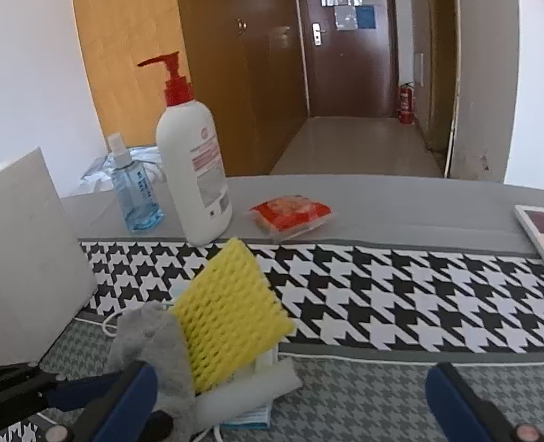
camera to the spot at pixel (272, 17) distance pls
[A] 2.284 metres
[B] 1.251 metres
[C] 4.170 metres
[A] 2.284 metres
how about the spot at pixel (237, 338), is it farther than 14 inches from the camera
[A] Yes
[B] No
[B] No
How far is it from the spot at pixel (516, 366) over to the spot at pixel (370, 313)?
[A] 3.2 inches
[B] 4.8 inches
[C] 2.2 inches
[B] 4.8 inches
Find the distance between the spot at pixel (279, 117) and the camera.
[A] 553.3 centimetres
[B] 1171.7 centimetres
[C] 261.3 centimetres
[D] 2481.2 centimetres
[C] 261.3 centimetres
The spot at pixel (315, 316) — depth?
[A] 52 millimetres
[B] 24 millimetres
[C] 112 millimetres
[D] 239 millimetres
[D] 239 millimetres
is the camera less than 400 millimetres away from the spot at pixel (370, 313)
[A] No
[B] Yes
[B] Yes
